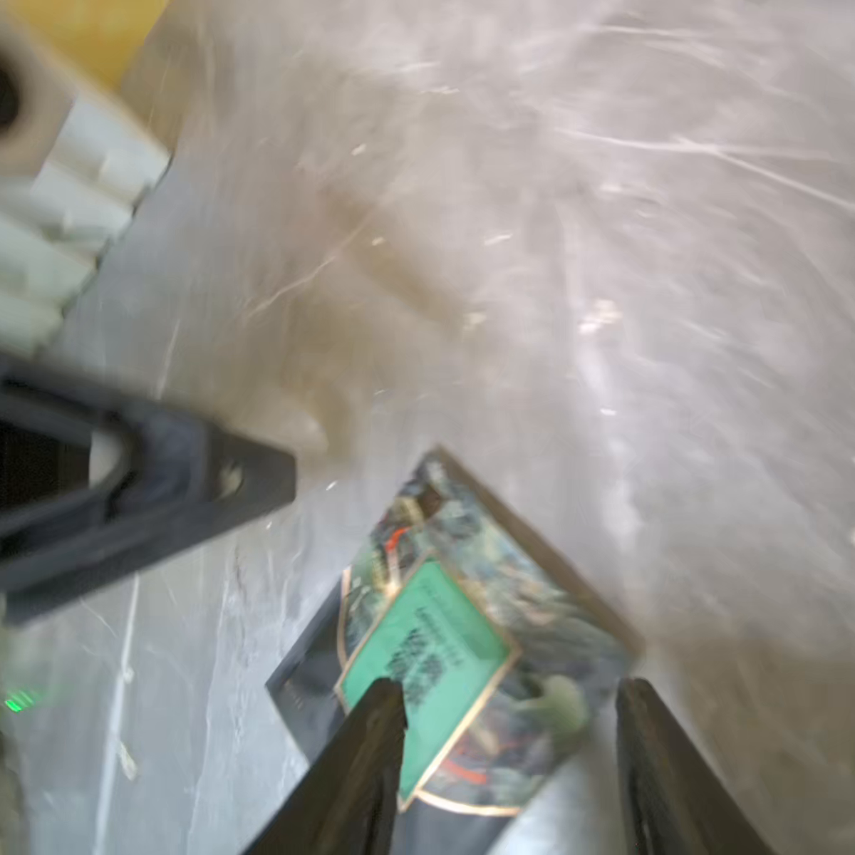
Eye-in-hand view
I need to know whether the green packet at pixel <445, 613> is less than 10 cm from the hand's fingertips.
yes
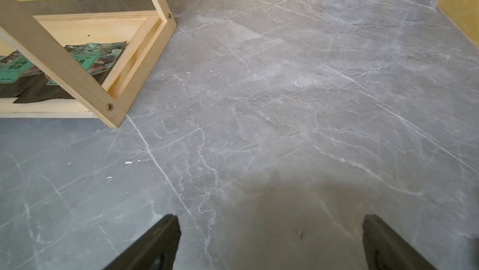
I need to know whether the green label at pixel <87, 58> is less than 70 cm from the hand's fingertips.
yes
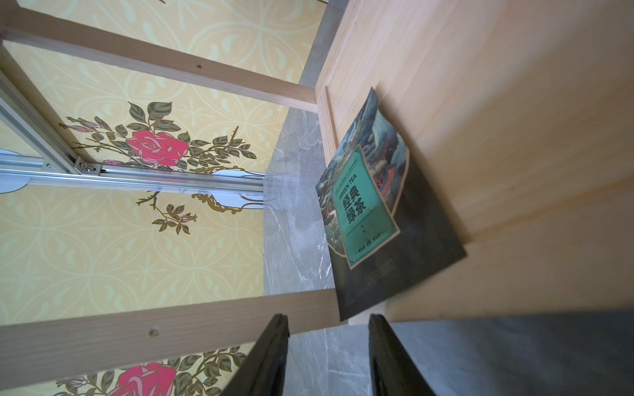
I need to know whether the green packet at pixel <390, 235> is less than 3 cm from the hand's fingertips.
no
